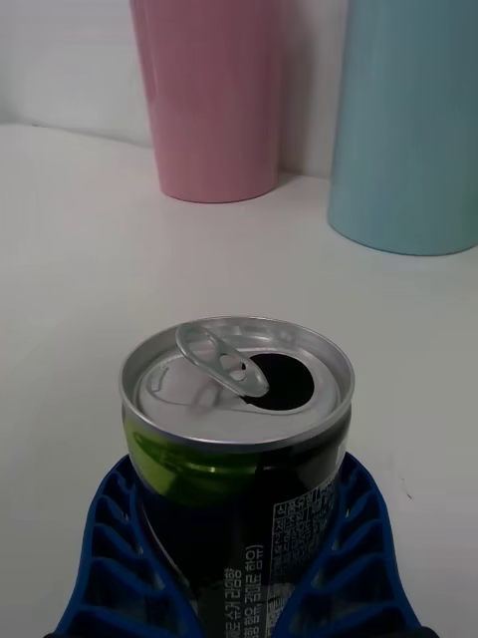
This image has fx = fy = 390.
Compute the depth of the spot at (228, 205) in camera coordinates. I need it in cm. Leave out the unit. 44.0
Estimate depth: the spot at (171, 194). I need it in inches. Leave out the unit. 18.0
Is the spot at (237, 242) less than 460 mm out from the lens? yes
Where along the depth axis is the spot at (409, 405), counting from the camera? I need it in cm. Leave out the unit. 21.4
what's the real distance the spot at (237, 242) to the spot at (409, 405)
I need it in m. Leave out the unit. 0.217
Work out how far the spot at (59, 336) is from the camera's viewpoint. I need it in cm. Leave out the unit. 26.9
